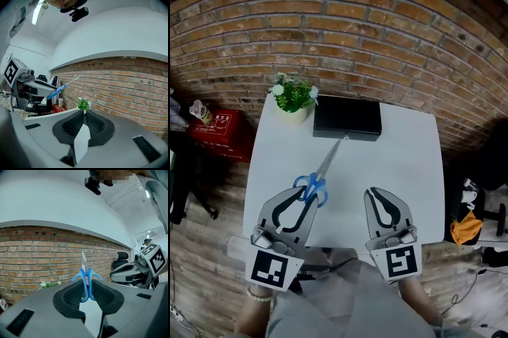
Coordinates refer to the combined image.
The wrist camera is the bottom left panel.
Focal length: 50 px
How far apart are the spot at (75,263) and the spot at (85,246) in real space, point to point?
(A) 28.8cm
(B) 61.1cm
A
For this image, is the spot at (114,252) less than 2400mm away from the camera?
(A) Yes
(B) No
A
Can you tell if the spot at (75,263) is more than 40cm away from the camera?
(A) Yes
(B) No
A
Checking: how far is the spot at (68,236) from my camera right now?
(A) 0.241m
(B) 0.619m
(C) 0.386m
B
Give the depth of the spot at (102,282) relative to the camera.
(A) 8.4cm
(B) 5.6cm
A
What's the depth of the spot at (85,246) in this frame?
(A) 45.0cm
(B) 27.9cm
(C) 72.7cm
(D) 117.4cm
C
